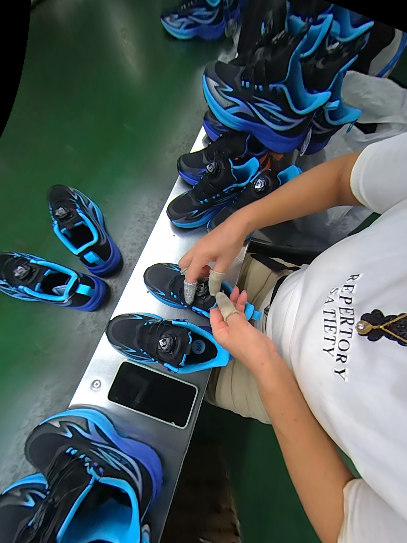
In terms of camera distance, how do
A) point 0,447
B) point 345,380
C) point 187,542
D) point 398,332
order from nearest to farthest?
point 398,332 < point 345,380 < point 0,447 < point 187,542

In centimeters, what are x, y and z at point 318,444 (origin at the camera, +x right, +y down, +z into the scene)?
(13.3, 20.1, 22.2)

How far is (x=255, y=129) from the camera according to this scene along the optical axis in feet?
1.278

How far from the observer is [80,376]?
0.383 m

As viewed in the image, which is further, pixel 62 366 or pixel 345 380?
pixel 62 366

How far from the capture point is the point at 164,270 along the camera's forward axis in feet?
1.298

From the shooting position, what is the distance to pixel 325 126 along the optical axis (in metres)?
0.390

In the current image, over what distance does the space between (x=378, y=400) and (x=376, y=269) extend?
113 millimetres

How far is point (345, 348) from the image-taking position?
192 mm

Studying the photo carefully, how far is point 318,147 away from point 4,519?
0.862 metres

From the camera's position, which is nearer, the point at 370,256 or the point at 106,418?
the point at 370,256

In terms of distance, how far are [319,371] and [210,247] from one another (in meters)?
0.204

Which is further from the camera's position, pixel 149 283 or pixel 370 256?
pixel 149 283

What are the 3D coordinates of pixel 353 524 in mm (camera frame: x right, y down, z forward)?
(141, 238, 179)

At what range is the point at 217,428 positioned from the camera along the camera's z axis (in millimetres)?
1020

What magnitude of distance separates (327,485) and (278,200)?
0.351 m

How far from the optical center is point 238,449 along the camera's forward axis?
978mm

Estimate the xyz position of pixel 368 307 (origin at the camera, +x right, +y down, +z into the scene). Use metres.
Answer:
(0.156, 0.034, 0.181)

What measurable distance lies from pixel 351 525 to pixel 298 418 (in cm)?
8.4

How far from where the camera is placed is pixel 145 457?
1.068 ft

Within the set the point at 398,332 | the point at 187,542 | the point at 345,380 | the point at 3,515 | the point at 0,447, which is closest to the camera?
the point at 398,332

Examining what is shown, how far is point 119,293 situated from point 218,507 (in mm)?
731

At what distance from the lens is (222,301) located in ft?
0.979
